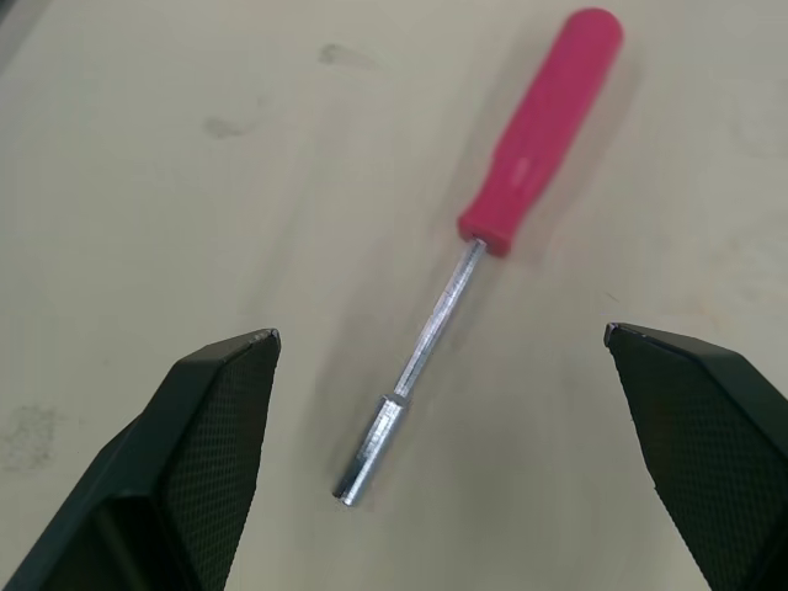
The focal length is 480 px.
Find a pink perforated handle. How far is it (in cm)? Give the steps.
Position in the image: (537, 138)
Opposite edges: (514, 113), (570, 144)
Size in the image = √((570 - 514)² + (144 - 113)²) = 64 px
Real size ≈ 1.9 cm
Distance = focal length · real size / size in the image = 480 · 1.9 / 64 = 14.2 cm
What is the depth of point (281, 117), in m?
0.18
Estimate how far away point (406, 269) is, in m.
0.15
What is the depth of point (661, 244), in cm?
13.9
